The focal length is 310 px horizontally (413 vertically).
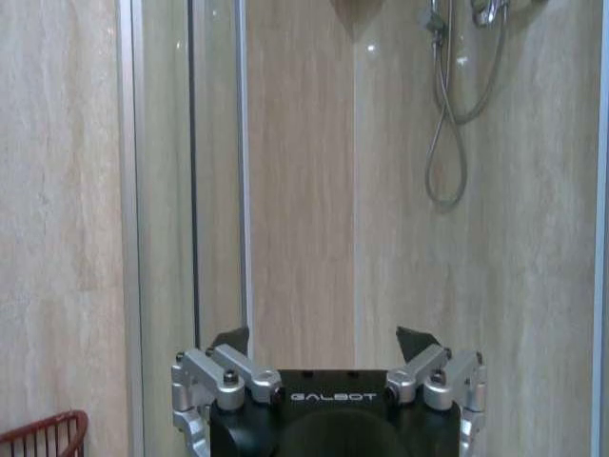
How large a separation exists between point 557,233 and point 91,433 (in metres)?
1.194

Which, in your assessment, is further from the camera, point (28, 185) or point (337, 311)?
point (337, 311)

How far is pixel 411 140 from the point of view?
108.1 centimetres

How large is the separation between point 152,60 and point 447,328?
3.348 ft

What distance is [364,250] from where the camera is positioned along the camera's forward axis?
123.3 centimetres

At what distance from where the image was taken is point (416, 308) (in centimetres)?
107.0

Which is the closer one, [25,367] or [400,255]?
[25,367]

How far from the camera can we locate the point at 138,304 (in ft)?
2.412

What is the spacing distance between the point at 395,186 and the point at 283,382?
3.469ft

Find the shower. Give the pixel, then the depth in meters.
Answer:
[437,24], 0.946 meters

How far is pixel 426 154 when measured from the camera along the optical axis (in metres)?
1.040

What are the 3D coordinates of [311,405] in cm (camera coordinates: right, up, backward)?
(0.2, -5.4, -13.2)

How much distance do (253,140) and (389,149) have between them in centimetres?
50.6

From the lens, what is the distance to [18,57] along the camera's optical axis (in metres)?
0.620

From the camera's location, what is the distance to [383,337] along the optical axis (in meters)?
1.166

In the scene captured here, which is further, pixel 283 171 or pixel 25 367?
pixel 283 171

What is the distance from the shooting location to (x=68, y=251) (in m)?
0.677

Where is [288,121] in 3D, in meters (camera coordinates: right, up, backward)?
(-0.061, 0.295, -1.063)
